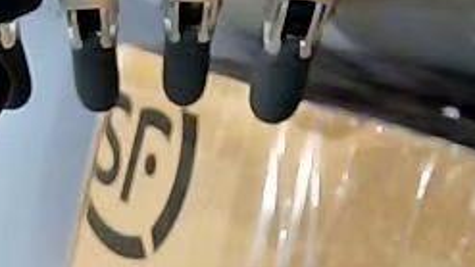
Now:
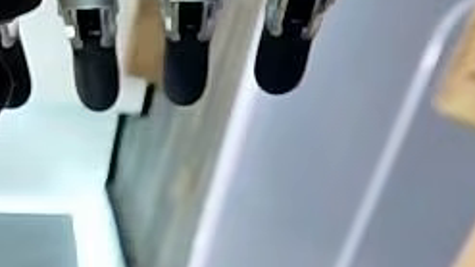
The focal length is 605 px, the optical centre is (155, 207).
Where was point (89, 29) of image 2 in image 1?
on the gripper
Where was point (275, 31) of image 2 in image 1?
on the gripper
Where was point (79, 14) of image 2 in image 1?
on the gripper
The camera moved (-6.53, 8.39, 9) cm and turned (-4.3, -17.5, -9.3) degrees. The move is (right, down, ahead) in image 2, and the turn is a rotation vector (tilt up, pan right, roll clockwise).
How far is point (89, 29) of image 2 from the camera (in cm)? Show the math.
In image 1: it moves with the camera, so can't triangulate
Depth ~ 16.9 cm
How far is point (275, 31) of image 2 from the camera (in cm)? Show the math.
In image 1: it moves with the camera, so can't triangulate
Depth ~ 15.6 cm
